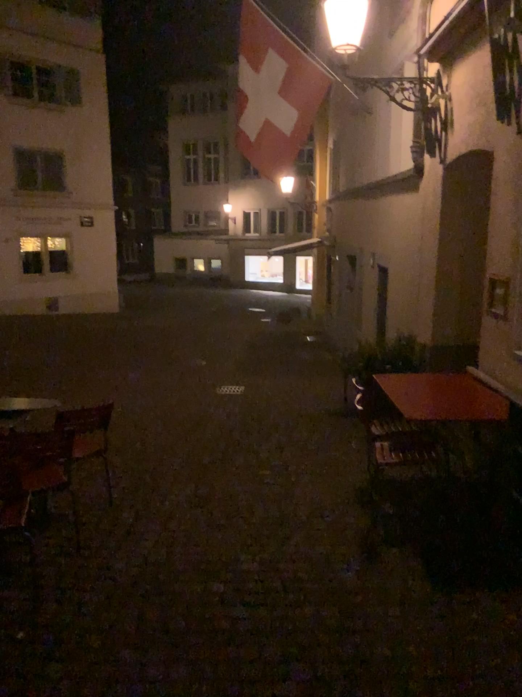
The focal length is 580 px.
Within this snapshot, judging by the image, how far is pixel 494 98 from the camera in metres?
3.94

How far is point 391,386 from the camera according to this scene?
4.40m

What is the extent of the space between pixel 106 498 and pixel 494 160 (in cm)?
378

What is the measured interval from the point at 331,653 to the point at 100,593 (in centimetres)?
119

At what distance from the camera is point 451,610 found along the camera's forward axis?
2664 millimetres

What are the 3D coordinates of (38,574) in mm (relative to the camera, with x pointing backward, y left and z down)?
(-2998, 1150, 1210)

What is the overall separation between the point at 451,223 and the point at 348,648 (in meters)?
3.54

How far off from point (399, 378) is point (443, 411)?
72cm

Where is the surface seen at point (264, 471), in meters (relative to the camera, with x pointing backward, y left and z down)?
(-4.64, -0.03, 1.04)

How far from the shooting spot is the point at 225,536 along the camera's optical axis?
11.4 feet

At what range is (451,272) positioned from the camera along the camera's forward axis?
4.89 metres

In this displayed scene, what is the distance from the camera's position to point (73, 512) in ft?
12.6

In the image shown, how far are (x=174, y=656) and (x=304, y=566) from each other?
3.07 feet

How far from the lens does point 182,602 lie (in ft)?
9.14

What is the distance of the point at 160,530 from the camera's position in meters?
3.57

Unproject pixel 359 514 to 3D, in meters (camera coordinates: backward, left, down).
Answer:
(-3.74, -0.64, 1.12)

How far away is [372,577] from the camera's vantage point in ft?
9.72
